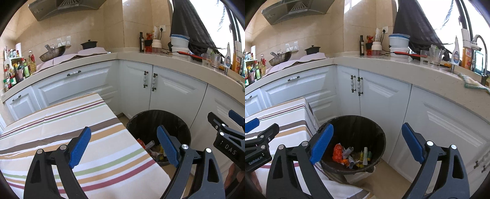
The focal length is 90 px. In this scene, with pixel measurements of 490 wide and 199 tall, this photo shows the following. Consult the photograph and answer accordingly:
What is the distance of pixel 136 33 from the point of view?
81.7cm

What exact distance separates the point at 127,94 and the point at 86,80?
1.337 ft

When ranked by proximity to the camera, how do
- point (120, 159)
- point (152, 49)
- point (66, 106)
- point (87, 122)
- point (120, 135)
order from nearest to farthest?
point (120, 159) < point (120, 135) < point (87, 122) < point (66, 106) < point (152, 49)

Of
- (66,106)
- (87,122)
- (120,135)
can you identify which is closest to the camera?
(120,135)

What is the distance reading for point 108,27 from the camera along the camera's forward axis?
3.003ft

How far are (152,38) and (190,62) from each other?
2.610ft

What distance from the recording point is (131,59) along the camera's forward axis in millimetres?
646

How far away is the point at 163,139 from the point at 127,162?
13.3cm

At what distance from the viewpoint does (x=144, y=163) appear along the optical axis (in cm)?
17.5

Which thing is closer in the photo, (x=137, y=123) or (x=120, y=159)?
(x=120, y=159)

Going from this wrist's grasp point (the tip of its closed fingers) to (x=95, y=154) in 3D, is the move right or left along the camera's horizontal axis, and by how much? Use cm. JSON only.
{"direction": "left", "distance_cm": 7.0}

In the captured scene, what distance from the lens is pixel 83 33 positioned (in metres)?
0.911

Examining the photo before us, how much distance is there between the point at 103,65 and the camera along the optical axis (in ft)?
2.501

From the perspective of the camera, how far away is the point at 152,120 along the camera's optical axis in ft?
1.484

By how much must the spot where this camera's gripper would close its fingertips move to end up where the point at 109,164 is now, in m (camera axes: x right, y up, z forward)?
(-0.033, -0.104, 0.045)

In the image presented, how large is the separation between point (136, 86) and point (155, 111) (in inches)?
13.70

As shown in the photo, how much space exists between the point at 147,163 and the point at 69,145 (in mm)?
175

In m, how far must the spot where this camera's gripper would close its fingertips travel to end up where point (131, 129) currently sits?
0.280

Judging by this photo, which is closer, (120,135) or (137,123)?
(120,135)

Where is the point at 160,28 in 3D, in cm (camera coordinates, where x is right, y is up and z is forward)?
(43.5, 89.2, 79.8)

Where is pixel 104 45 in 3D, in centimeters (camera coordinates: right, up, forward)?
(-27.4, 83.1, 116.5)

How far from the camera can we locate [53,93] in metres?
0.613

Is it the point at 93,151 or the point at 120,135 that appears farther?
the point at 120,135

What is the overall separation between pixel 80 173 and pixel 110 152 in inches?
3.69

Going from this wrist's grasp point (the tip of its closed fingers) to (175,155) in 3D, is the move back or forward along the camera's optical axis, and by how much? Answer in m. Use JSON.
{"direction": "back", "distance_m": 0.067}

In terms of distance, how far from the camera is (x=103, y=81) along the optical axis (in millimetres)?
838

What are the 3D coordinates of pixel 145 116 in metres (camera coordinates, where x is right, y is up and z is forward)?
(0.106, -0.064, 0.443)
